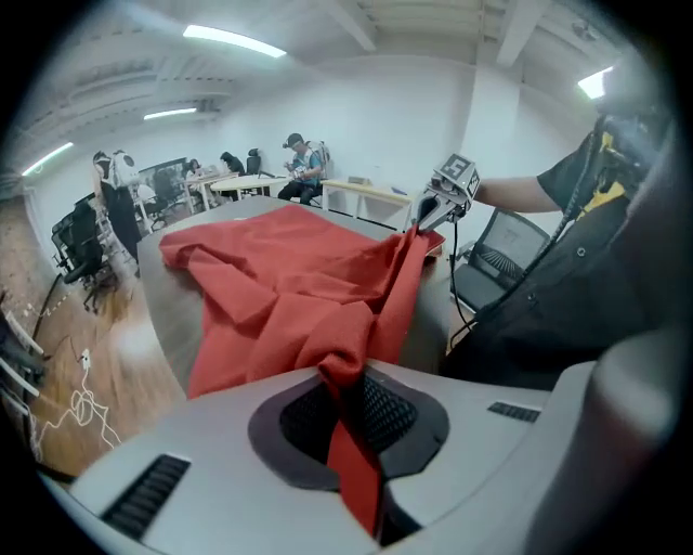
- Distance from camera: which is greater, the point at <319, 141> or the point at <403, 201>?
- The point at <319, 141>.
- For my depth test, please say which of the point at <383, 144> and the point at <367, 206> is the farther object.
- The point at <367, 206>.
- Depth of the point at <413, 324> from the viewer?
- Approximately 0.31 m.
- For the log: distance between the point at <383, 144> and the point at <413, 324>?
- Approximately 2.62 m.
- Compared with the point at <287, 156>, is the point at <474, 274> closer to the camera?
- Yes.
